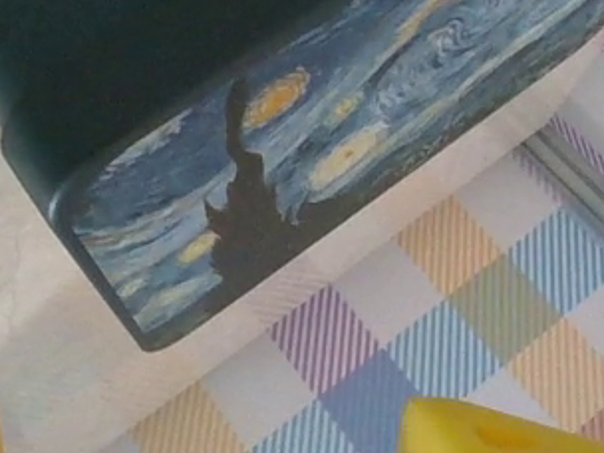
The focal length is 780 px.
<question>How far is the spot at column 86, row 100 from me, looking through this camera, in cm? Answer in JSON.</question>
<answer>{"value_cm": 10.3}</answer>
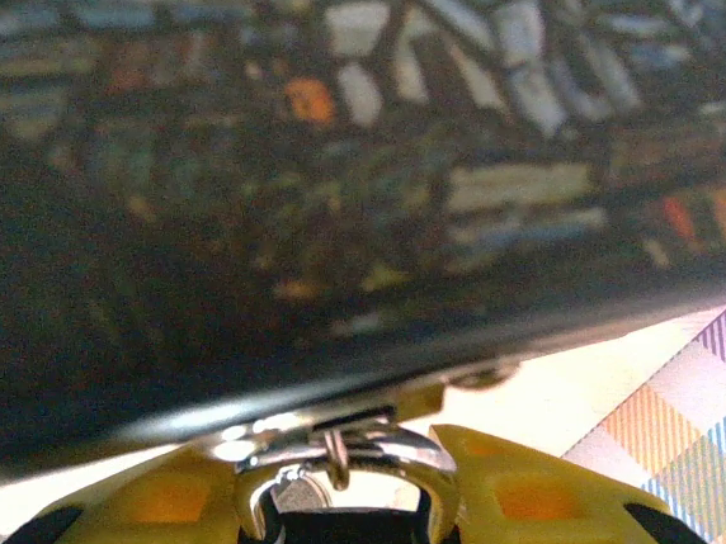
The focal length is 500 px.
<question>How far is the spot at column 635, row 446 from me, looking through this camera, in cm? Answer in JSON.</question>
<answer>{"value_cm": 70.1}</answer>
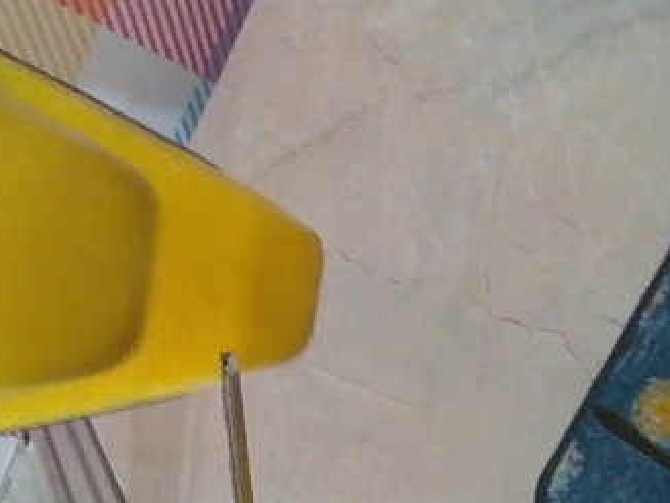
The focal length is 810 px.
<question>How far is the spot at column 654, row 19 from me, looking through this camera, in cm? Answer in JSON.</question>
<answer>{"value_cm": 30.6}</answer>
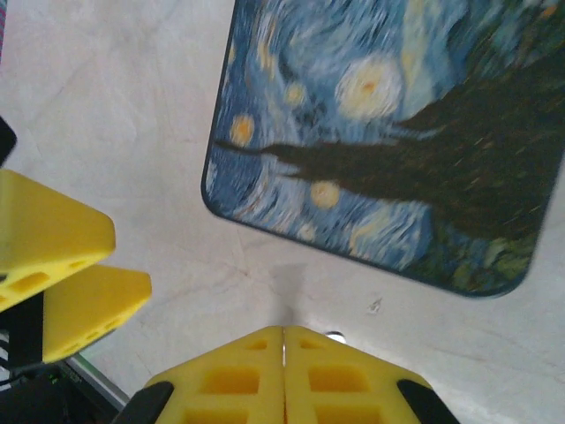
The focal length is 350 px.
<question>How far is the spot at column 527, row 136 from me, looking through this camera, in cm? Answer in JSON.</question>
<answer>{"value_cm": 9.9}</answer>
